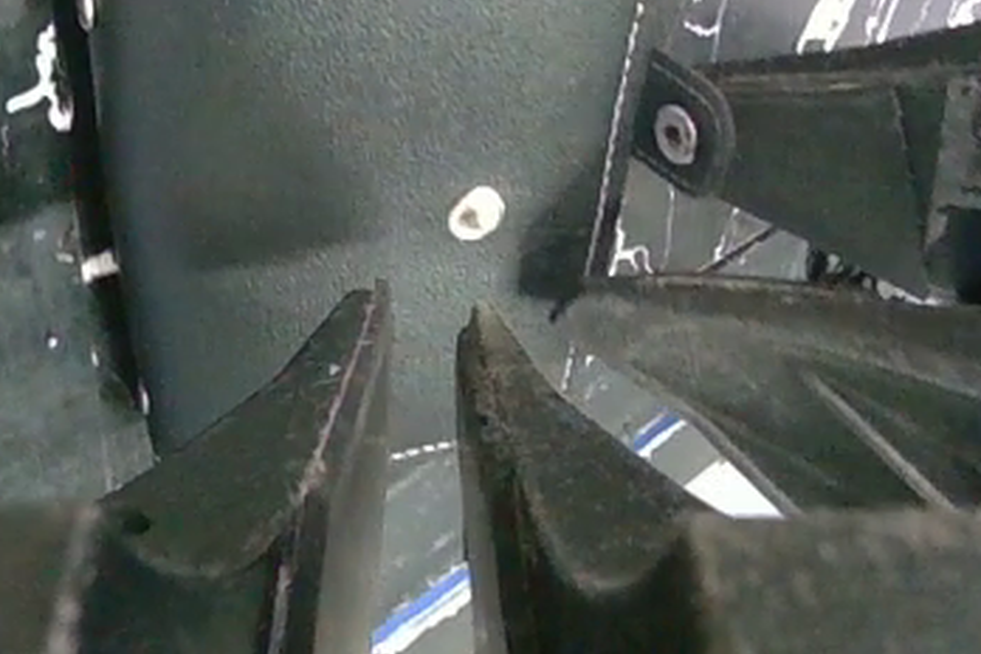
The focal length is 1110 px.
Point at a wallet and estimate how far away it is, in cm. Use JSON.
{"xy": [376, 38], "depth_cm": 14.7}
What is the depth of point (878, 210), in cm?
18.6
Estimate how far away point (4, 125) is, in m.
0.14
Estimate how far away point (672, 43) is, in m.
0.25
